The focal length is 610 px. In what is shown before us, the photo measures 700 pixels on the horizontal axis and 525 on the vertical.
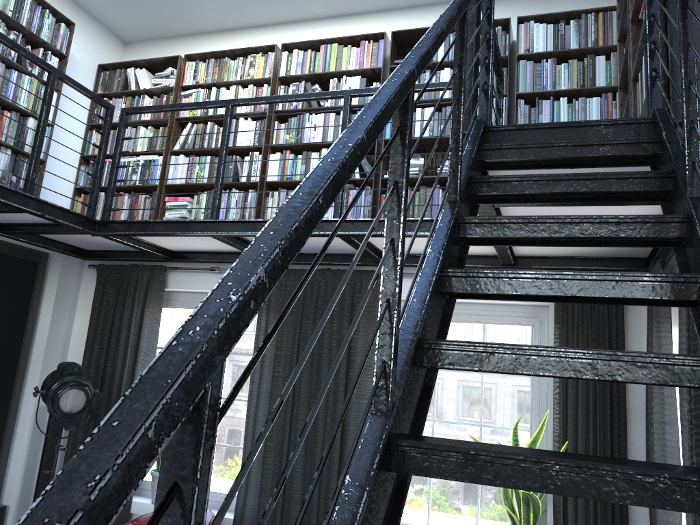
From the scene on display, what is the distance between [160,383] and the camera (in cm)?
43

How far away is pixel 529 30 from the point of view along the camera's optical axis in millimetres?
4152

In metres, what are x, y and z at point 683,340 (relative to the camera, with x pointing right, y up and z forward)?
(1.32, -0.40, 2.39)

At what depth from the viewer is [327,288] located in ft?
14.3

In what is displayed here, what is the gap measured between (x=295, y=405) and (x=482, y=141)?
274 cm

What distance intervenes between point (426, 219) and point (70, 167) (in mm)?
3323

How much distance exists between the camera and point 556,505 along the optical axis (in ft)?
11.7

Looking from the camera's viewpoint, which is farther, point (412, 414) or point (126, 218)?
point (126, 218)

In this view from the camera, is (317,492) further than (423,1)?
No

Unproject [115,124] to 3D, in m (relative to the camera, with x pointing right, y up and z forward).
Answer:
(-2.00, 0.97, 5.19)

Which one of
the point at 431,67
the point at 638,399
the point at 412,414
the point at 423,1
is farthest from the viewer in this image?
the point at 423,1

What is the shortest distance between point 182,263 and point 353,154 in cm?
437

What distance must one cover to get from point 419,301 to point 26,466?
15.3 feet

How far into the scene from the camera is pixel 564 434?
3.66m

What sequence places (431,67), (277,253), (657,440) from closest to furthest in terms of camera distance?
(277,253)
(657,440)
(431,67)

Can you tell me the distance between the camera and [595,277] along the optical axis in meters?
1.28

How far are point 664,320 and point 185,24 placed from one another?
443 cm

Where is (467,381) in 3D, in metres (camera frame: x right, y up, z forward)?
(0.80, -0.97, 4.12)

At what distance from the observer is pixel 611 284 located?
1270 mm

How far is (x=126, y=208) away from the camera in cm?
492

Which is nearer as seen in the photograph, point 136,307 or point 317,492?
point 317,492

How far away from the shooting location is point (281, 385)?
4297 millimetres

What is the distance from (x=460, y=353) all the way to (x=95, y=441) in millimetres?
860
